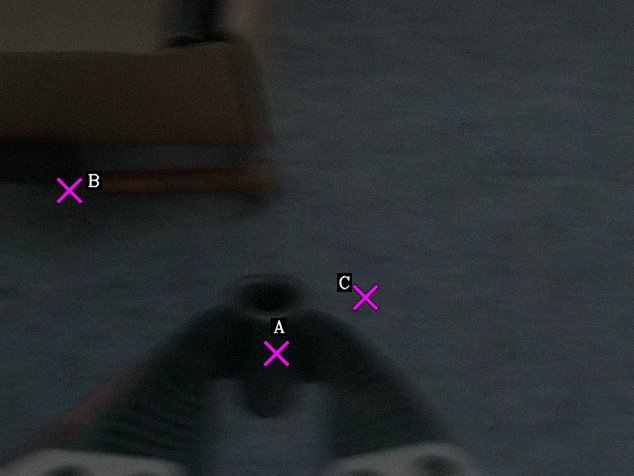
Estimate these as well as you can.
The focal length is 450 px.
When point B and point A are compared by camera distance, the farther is point B.
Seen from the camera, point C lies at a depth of 0.177 m.
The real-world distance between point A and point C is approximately 0.072 m.
